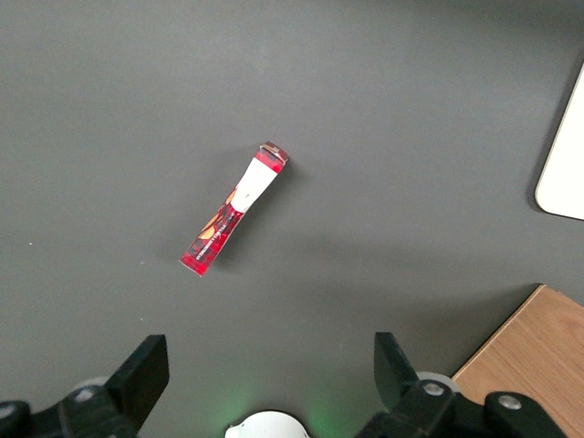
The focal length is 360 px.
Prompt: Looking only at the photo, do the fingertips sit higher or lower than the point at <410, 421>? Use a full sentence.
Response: The fingertips are higher in the photo.

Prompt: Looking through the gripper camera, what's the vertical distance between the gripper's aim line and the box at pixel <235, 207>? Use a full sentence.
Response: In tool coordinates, the vertical delta from the gripper's pointing axis to the box at pixel <235, 207> is 0.020 m up.

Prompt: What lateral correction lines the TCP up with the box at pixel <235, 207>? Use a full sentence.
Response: Seen from the wrist camera, the box at pixel <235, 207> is offset from the fingertips by 0.066 m to the left.

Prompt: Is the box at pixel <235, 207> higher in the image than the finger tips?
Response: Yes.

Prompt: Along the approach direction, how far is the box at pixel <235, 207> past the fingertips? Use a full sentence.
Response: Moving straight along its axis, the tool tip reaches the level of the box at pixel <235, 207> after 0.330 m.

